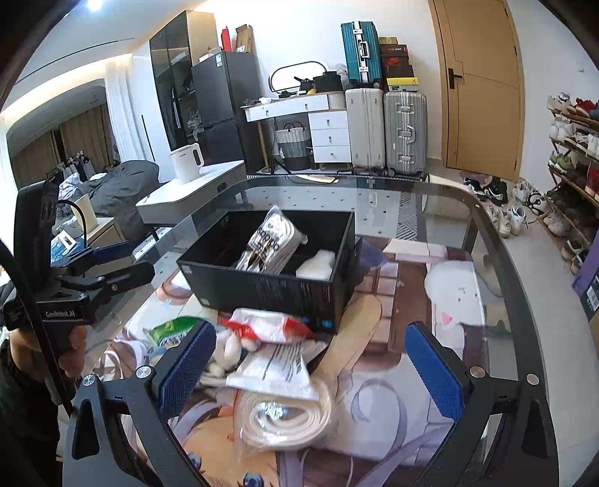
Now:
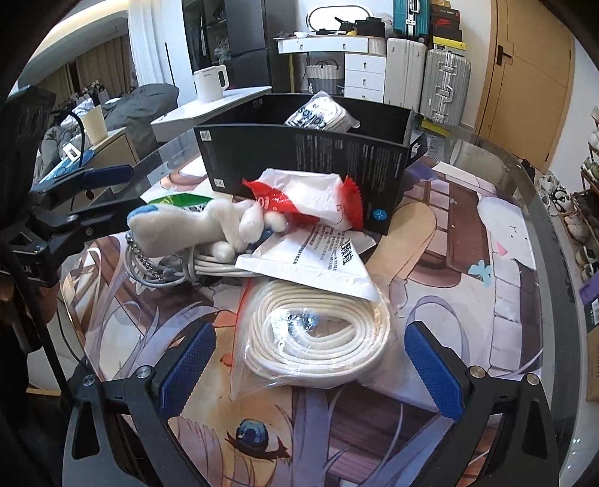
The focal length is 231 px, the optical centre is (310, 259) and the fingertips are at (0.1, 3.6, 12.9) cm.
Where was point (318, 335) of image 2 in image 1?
[284, 420]
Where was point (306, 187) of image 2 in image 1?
[264, 323]
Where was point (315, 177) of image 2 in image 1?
[269, 316]
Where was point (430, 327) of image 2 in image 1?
[370, 405]
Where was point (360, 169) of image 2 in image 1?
[303, 298]
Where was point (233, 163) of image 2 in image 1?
[212, 290]
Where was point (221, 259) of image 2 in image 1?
[215, 375]
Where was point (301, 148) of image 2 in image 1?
[258, 286]
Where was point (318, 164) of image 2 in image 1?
[273, 295]
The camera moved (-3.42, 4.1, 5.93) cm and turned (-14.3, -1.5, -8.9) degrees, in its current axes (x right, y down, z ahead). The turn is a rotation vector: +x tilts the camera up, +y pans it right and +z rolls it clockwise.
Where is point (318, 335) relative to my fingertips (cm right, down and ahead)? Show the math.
In image 1: (284, 420)
Lens distortion: too large to triangulate
Estimated depth ≈ 11.0 cm
Right of the camera ≈ 0.4 cm
Down from the camera ≈ 3.8 cm
From the fingertips = (right, down, depth) - fingertips = (0.4, 3.8, 11.0) - (0.1, 3.6, 12.9) = (0.3, 0.2, -1.9) cm
Is that point where the fingertips would close? yes
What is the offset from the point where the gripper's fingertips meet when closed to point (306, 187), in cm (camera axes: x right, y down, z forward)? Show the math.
In image 1: (264, 323)
Lens distortion: small
Corrected for the turn = (264, 323) rotated by (14.3, 1.5, 8.9) degrees = (267, 257)
Parallax in y = 257 - 187 = 70 px
Pixels from centre = 257 - 259 = -2 px
Depth = (focal length * move down - pixels from centre * move ahead) / parallax = (231 * 4.1 - (-2) * 5.93) / 70 = (947.1 - (-11.86)) / 70 = 958.96 / 70 = 13.7 cm
Right of the camera = (x - centre x) * depth / focal length = (306 - 310) * 13.7 / 231 = -0.2 cm
Down from the camera = (y - centre y) * depth / focal length = (187 - 259) * 13.7 / 231 = -4.3 cm
From the fingertips = (right, down, depth) - fingertips = (-0.2, -4.3, 13.7) - (0.1, 3.6, 12.9) = (-0.3, -7.9, 0.8) cm
Is that point where the fingertips would close? no
